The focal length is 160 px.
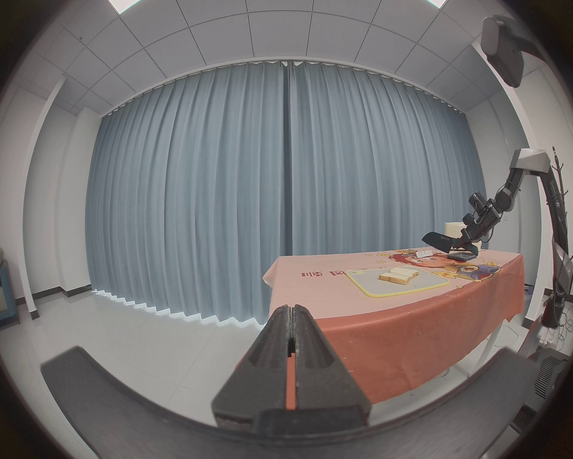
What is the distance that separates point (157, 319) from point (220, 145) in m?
1.866

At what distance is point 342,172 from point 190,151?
147.4cm

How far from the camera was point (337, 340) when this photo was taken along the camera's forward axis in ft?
0.644

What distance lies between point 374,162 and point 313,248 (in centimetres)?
100.4

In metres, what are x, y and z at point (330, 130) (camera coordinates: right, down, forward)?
(0.421, -0.919, 1.296)

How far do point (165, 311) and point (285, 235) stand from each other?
1.559 m

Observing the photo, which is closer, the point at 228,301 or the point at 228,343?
the point at 228,343

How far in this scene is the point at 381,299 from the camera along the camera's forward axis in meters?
0.268

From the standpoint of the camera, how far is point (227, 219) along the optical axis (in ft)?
4.326

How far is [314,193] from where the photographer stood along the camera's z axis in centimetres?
128.3

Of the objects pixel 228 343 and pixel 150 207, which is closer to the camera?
pixel 228 343

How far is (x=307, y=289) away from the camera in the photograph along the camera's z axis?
35.8 centimetres

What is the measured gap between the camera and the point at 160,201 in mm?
1276

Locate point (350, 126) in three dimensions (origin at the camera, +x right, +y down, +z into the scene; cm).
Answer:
(64.2, -99.1, 130.3)

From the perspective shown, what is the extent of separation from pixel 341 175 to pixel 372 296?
1.218 meters

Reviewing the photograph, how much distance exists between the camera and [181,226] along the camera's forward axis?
4.239 ft

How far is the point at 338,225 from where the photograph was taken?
1289mm

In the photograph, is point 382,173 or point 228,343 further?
point 382,173

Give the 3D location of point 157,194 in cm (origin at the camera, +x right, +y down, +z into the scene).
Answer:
(-130.0, -33.4, 127.6)

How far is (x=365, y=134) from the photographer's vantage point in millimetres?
1301

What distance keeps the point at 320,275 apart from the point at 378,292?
0.191 meters
